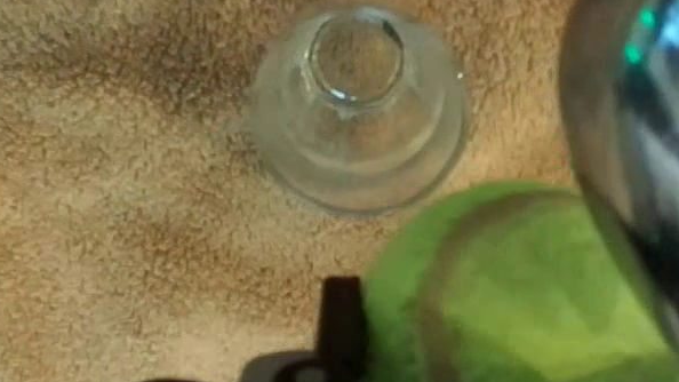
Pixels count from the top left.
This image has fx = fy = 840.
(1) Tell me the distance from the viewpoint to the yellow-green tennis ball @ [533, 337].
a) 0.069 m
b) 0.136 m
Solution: b
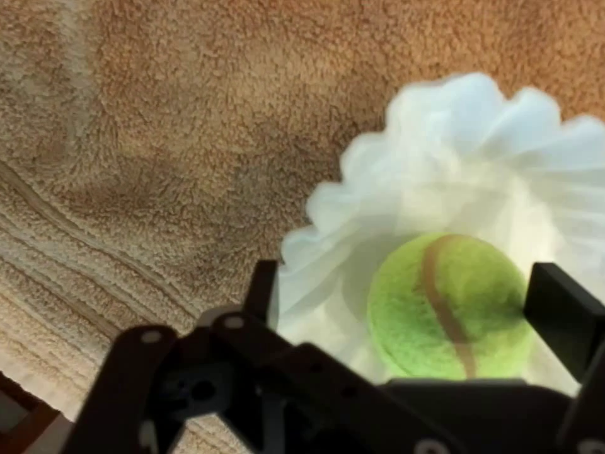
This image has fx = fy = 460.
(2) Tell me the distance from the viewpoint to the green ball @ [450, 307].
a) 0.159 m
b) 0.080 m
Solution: a
